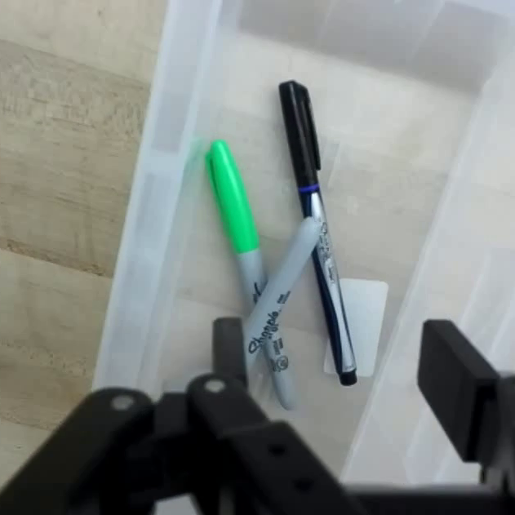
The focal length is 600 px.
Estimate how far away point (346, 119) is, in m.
0.268
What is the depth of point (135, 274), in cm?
16.7
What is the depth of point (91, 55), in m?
0.262
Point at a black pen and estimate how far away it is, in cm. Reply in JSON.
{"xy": [297, 111], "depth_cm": 25.6}
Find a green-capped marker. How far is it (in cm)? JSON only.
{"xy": [224, 176], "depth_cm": 26.0}
